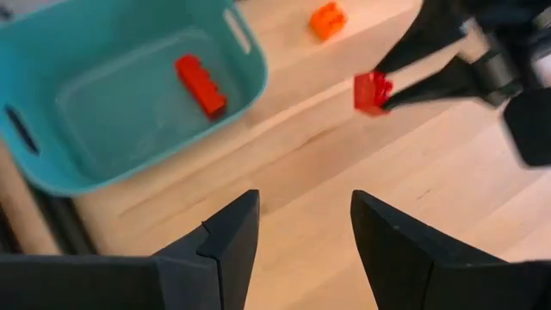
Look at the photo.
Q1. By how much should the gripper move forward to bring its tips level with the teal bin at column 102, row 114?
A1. Looks like 19.6 centimetres.

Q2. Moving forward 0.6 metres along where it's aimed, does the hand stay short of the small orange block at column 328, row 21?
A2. No.

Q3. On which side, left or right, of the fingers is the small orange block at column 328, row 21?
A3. Should be right.

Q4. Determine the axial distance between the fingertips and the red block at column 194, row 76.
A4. Roughly 20.7 centimetres ahead of the tips.

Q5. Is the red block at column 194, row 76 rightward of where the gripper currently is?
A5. No.

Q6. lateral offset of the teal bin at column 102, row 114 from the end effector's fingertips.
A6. Probably 19.9 centimetres left.

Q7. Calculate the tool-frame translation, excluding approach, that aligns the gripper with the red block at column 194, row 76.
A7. Move 9.9 centimetres left and 3.6 centimetres up.

